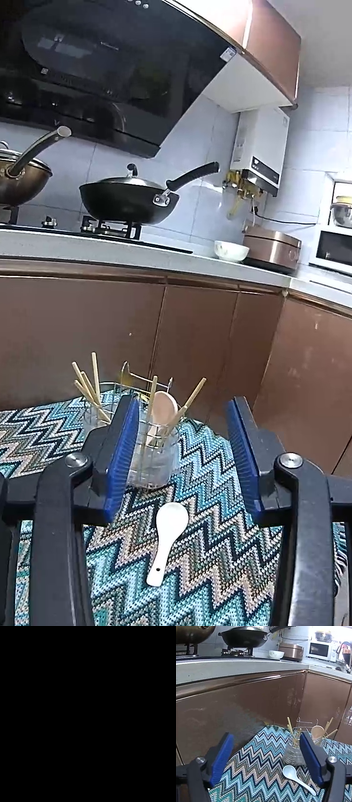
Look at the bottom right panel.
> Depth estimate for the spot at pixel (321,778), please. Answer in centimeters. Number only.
6.8
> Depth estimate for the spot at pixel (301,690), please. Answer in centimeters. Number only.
114.0
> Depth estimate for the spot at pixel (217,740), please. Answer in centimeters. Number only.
40.0
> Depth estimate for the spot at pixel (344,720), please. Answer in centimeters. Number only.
106.9
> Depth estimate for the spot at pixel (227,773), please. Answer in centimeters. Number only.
37.9
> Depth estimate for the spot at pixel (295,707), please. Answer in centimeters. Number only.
110.7
